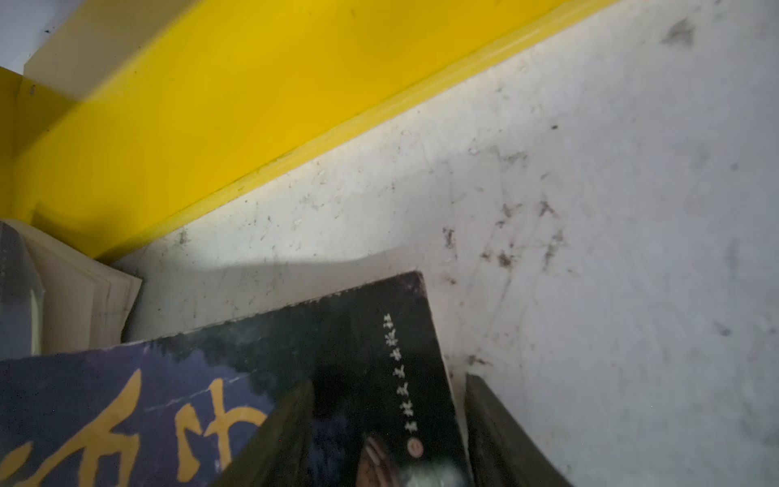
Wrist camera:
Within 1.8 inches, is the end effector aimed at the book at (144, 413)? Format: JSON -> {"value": false}
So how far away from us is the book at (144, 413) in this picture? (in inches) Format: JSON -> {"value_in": 4.5}
